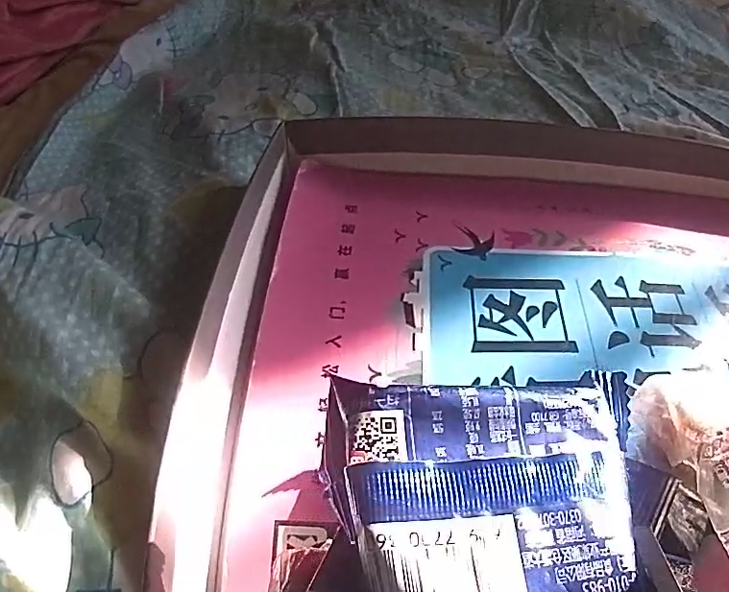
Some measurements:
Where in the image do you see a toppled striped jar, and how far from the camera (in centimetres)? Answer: I can't tell, because I don't see any toppled striped jar.
